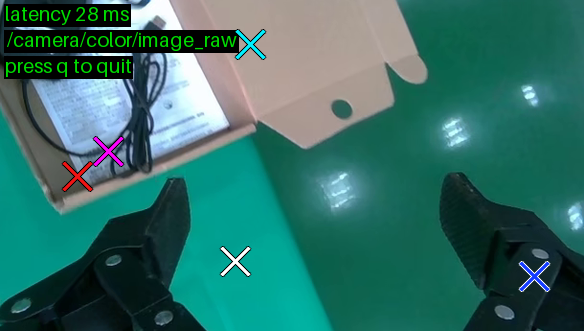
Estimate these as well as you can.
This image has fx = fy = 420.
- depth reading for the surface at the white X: 0.41 m
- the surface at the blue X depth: 0.09 m
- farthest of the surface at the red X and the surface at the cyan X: the surface at the cyan X
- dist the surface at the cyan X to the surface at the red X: 0.20 m
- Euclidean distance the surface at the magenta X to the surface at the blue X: 0.35 m
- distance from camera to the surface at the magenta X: 0.36 m
